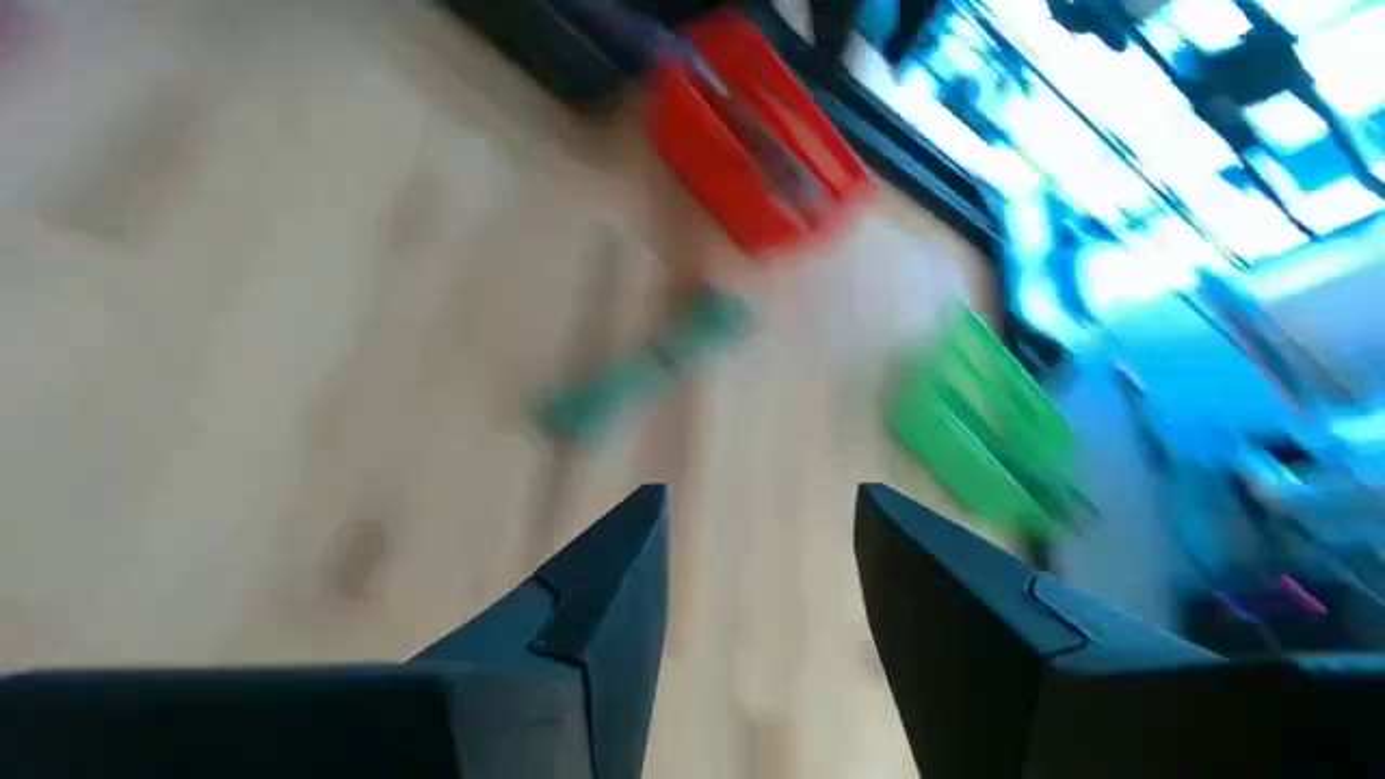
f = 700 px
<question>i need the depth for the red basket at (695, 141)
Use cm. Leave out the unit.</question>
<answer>45.1</answer>
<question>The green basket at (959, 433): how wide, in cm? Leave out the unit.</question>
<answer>16.3</answer>
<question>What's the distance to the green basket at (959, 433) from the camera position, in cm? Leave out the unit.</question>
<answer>48.6</answer>
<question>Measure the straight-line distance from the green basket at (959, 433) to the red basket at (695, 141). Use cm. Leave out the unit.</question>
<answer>26.6</answer>
